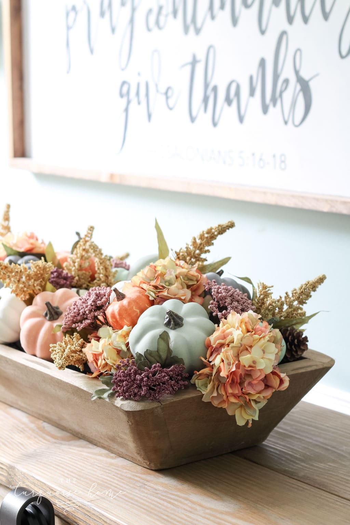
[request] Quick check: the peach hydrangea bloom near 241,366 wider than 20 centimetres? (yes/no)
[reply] No.
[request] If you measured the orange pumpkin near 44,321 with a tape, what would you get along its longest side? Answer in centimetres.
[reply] 9.5 centimetres end to end.
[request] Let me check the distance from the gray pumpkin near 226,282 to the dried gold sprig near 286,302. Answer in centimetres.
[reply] I'd say 8.0 centimetres.
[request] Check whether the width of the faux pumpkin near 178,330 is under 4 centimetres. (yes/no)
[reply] No.
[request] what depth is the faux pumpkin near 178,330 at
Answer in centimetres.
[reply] It's roughly 101.9 centimetres from the lens.
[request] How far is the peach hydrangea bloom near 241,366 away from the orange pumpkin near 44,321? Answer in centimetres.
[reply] 30.8 centimetres or so.
